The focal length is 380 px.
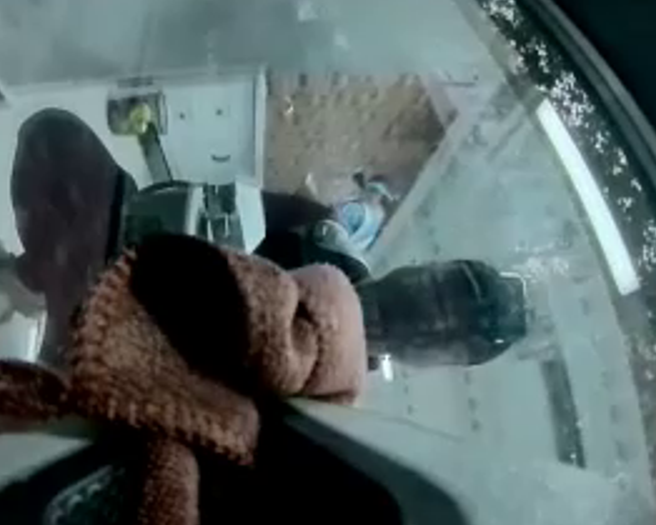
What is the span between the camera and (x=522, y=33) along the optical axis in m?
0.318

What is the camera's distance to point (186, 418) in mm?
85

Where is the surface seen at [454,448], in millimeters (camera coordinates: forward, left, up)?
(77, -27, -38)

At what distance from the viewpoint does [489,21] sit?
357 mm

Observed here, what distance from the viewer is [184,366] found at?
93 millimetres

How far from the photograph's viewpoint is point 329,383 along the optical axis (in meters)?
0.112

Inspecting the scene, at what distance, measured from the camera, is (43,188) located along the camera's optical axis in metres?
0.532

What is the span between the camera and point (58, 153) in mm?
538

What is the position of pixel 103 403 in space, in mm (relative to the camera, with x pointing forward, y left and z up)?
(78, 51, -36)

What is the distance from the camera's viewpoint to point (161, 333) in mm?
92

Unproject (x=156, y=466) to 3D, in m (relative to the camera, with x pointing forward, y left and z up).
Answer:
(0.078, 0.037, -0.049)

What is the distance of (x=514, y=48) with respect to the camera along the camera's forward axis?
0.334 metres
